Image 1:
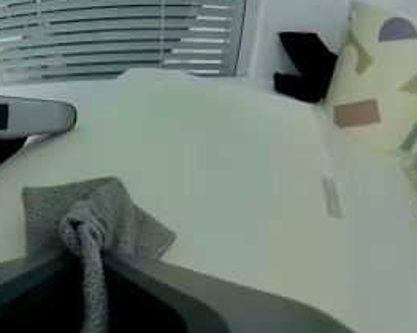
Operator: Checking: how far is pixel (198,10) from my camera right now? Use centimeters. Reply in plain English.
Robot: Roughly 42.8 cm from the viewpoint.
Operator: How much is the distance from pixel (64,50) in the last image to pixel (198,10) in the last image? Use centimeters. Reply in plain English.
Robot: Estimated: 28.3 cm.
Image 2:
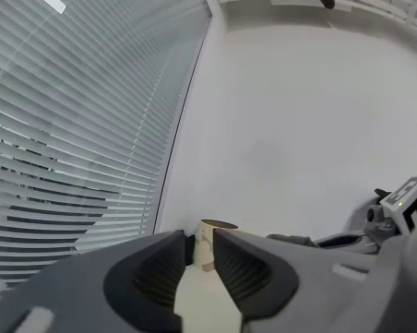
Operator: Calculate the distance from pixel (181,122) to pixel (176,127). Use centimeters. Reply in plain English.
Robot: approx 3.3 cm
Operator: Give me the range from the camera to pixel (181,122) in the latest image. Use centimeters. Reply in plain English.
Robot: It's roughly 56.7 cm from the lens.
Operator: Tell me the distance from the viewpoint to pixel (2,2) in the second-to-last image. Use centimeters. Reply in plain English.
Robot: About 26.6 cm.
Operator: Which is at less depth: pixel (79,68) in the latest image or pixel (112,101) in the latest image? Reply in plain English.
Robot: Pixel (79,68) in the latest image is in front.
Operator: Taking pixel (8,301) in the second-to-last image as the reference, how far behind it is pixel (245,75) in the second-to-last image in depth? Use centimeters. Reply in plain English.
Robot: 45.7 cm farther.
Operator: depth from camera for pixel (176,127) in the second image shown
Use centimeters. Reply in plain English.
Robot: Close to 55.1 cm.
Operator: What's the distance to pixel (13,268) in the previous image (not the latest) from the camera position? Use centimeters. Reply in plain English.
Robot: Roughly 6.5 cm from the viewpoint.
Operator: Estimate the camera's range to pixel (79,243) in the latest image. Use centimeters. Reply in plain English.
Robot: Maybe 23.4 cm.
